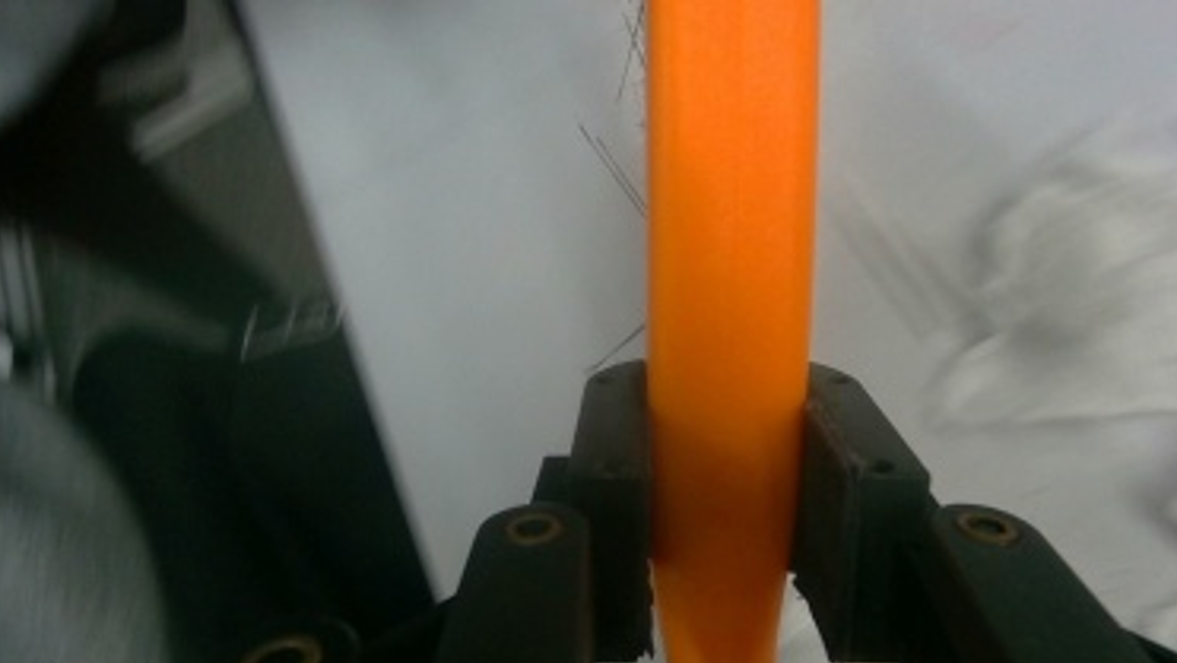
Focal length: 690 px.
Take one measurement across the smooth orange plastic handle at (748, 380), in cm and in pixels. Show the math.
True span ≈ 2.0 cm
Edges: (651, 380), (804, 380)
Apparent span = 804 - 651 = 153 px
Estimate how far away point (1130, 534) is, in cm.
17.2
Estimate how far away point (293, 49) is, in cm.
25.0
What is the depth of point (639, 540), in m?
0.08
